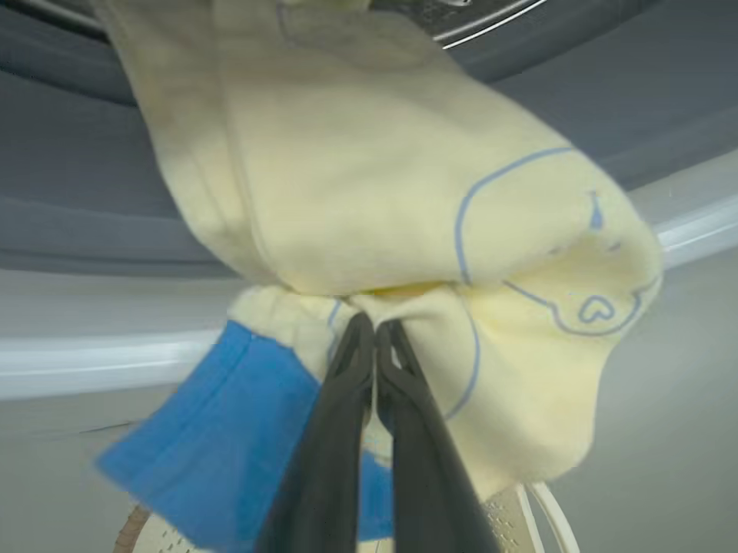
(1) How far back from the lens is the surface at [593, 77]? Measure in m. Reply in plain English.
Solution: The surface at [593, 77] is at a depth of 0.134 meters.
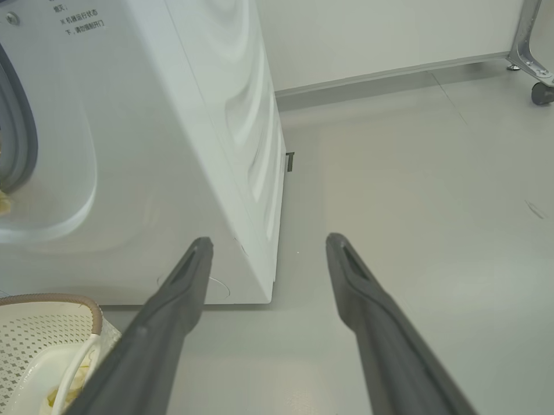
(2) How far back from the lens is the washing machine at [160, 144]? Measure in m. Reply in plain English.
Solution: The washing machine at [160, 144] is at a depth of 0.235 meters.
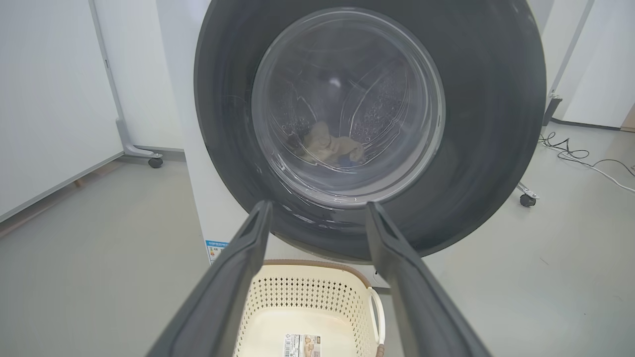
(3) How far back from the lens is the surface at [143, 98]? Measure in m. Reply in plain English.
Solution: The surface at [143, 98] is at a depth of 1.168 meters.
